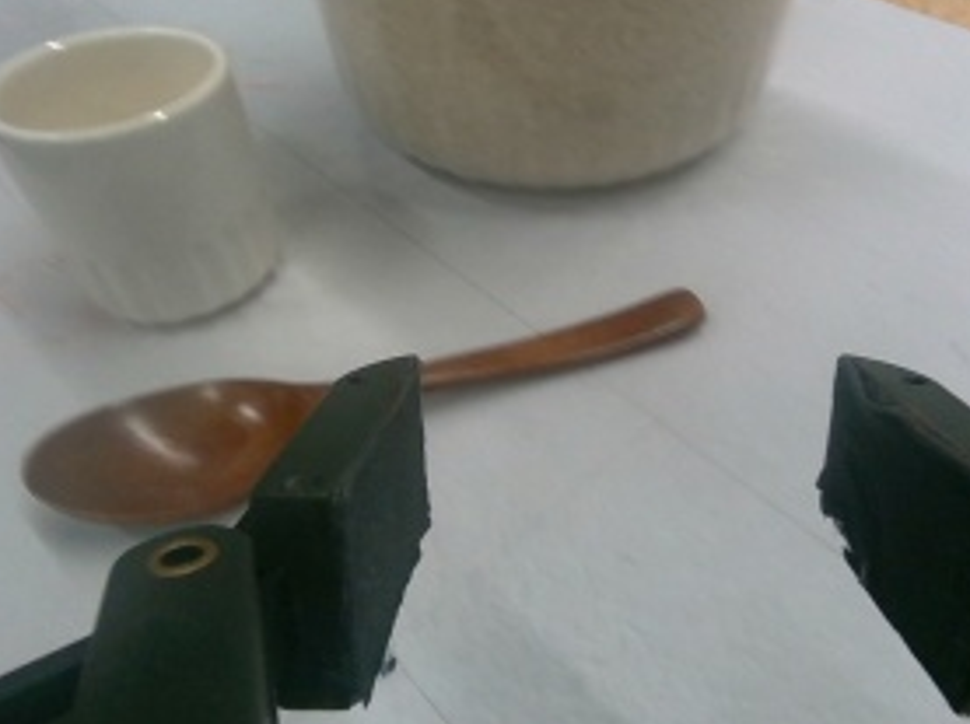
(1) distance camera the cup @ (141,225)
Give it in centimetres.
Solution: Approximately 20.5cm.
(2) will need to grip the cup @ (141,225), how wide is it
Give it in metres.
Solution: Approximately 0.058m.
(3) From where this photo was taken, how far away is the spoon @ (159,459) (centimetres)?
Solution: Approximately 18.8cm.
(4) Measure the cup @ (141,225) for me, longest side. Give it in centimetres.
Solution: Approximately 8.7cm.
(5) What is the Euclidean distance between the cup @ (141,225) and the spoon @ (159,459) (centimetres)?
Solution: Approximately 6.5cm.
